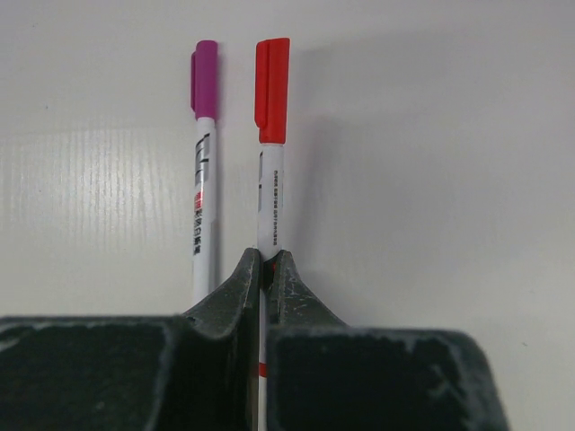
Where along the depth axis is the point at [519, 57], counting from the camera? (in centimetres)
~19.6cm
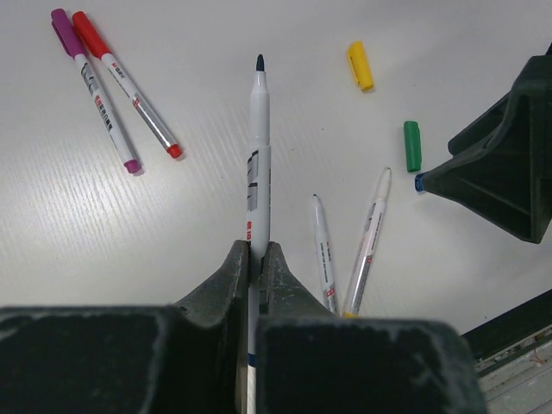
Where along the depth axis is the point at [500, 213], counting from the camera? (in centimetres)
~19.9cm
